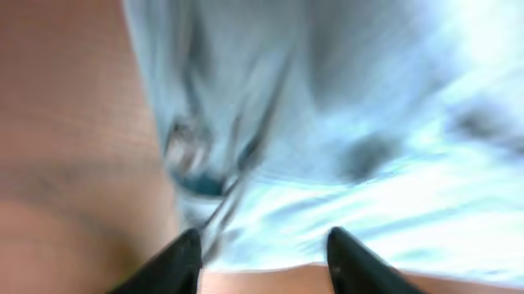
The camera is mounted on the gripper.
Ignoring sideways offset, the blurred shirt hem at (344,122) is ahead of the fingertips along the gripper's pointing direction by 8 centimeters.
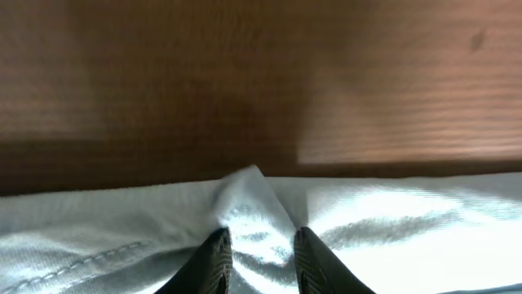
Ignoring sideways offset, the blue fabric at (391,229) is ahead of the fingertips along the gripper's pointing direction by 1 centimeter.
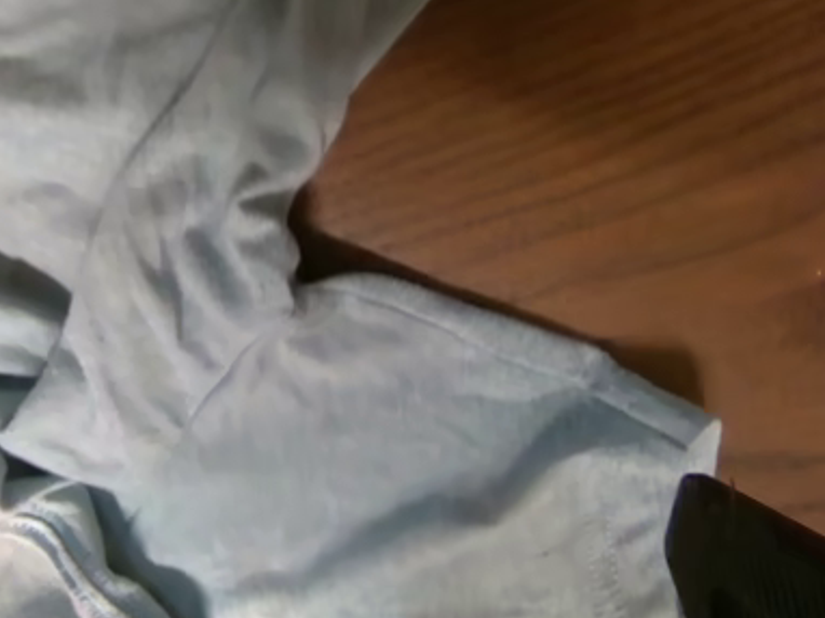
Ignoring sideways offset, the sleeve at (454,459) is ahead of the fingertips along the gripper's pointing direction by 9 centimeters.
